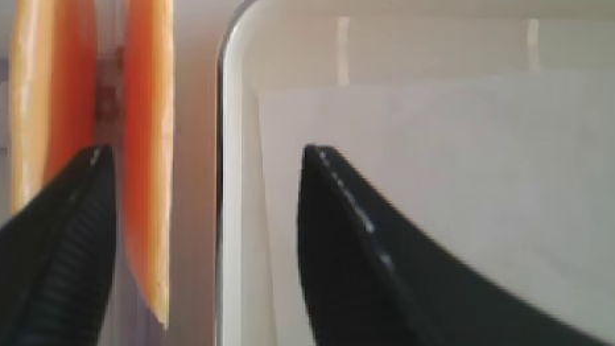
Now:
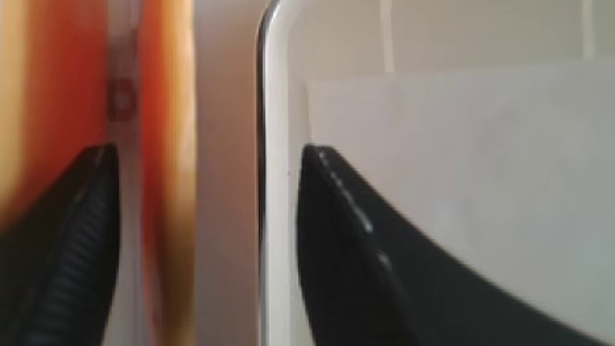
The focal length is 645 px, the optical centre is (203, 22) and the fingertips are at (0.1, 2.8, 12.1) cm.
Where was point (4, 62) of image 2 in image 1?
[39, 73]
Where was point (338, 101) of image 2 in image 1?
[284, 107]
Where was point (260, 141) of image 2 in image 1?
[219, 140]
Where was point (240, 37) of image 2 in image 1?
[201, 54]
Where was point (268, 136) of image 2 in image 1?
[225, 137]
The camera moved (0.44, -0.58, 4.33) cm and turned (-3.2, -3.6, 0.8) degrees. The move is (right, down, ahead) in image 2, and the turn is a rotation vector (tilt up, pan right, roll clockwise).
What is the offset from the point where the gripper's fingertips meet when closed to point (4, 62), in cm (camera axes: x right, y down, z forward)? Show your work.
Match in image 1: (39, 73)
Lens distortion: small
With the camera's turn undone = (39, 73) rotated by (3.2, 3.6, -0.8) degrees = (82, 38)
Shift in x = 82 - 4 = 78 px
Pixels from centre = 82 - 203 = -121 px
Depth = (focal length · move right - pixels from centre · move ahead) / shift = (645 · 0.44 - (-121) · 4.33) / 78 = (283.8 - (-523.93)) / 78 = 807.73 / 78 = 10.4 cm
Right of the camera = (x - centre x) · depth / focal length = (4 - 203) · 10.4 / 645 = -3.2 cm
Down from the camera = (y - centre y) · depth / focal length = (62 - 22) · 10.4 / 645 = 0.6 cm
Offset = (right, down, depth) - fingertips = (-3.2, 0.6, 10.4) - (0.1, 2.8, 12.1) = (-3.3, -2.2, -1.7) cm
Would closing now pinch that exact spot? no
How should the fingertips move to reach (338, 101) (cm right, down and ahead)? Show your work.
Match in image 1: (284, 107)
Lens distortion: small
With the camera's turn undone = (284, 107) rotated by (3.2, 3.6, -0.8) degrees = (326, 70)
Shift in y = 70 - 101 = -31 px
Pixels from centre = 70 - 22 = 48 px
Depth = (focal length · move down - pixels from centre · move ahead) / shift = (645 · (-0.58) - 48 · 4.33) / (-31) = (-374.1 - 207.84) / (-31) = -581.94 / (-31) = 18.8 cm
Right of the camera = (x - centre x) · depth / focal length = (338 - 203) · 18.8 / 645 = 3.9 cm
Down from the camera = (y - centre y) · depth / focal length = (101 - 22) · 18.8 / 645 = 2.3 cm
Offset = (right, down, depth) - fingertips = (3.9, 2.3, 18.8) - (0.1, 2.8, 12.1) = (3.8, -0.5, 6.7) cm
Would closing now pinch that exact spot? no
